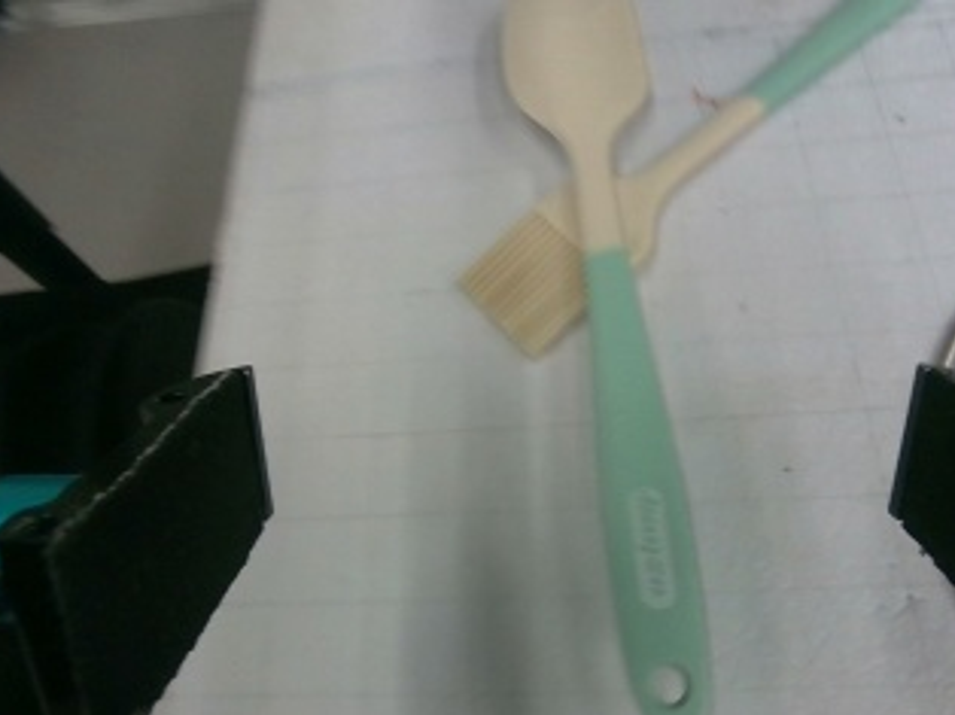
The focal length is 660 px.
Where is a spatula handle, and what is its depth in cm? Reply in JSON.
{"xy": [640, 473], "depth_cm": 15.1}
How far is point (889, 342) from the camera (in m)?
0.160
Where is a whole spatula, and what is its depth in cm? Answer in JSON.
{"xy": [573, 44], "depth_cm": 20.6}
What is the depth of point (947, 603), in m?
0.137
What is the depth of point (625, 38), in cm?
20.4
